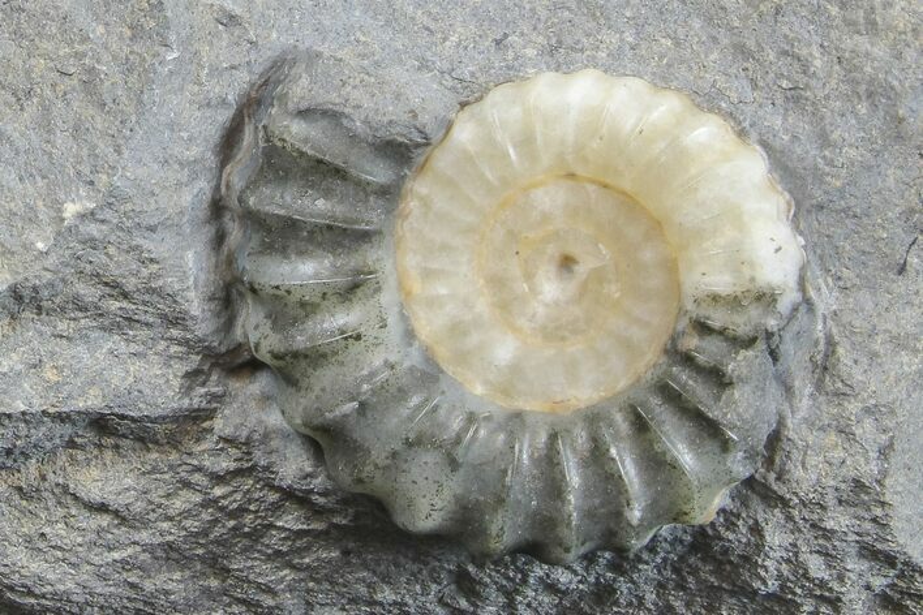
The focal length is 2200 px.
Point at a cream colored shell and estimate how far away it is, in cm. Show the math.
Pixel: (514, 299)
Endpoints: (220, 193), (784, 396)
Apparent span = sqrt((784 - 220)**2 + (396 - 193)**2) = 599 px
Real span ~ 2.1 cm
Distance = focal length * real span / apparent span = 2200 * 2.1 / 599 = 7.7 cm
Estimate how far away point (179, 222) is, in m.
0.079
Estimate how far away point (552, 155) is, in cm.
7.6
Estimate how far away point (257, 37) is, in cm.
7.9
